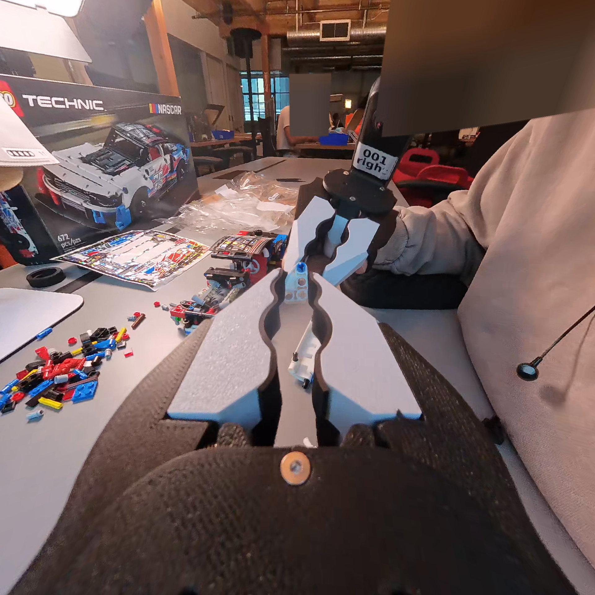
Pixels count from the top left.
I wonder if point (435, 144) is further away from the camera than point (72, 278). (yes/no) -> yes
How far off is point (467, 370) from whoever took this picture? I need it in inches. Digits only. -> 10.2
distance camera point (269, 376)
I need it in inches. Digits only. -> 2.9
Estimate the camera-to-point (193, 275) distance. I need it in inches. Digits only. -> 16.4
